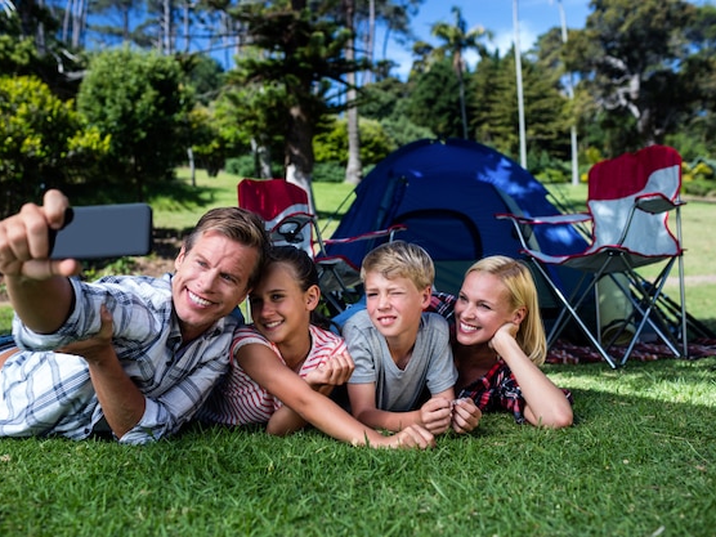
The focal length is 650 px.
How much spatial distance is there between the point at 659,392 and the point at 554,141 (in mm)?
31341

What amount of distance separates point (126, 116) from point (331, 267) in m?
8.09

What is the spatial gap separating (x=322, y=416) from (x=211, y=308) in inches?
17.7

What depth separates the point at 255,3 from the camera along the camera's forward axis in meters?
10.1

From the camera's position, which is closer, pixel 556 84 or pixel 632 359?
pixel 632 359

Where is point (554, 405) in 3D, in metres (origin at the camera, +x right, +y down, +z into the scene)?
(0.64, 0.44, 2.13)

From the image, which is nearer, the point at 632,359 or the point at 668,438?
the point at 668,438

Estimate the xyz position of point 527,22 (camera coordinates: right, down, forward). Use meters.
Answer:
(10.87, -15.80, 42.05)

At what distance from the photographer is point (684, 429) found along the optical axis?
210 cm

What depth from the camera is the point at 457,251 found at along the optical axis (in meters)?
5.06

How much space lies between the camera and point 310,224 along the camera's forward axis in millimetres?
4562

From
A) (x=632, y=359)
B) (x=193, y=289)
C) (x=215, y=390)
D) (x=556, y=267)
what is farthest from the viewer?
(x=556, y=267)

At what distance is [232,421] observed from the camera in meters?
2.15

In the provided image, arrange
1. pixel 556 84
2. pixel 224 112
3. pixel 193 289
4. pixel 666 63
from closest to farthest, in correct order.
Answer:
pixel 193 289, pixel 224 112, pixel 666 63, pixel 556 84

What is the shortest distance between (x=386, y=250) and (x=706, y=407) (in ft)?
4.41

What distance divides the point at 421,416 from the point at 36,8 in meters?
14.4

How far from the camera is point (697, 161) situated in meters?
30.0

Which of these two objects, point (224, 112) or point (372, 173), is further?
point (224, 112)

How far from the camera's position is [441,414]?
74.1 inches

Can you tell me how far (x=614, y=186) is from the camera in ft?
15.1

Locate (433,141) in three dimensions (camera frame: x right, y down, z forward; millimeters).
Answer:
(628, -1064, 5452)

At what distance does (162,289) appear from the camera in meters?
1.81

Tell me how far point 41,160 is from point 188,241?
26.7 ft
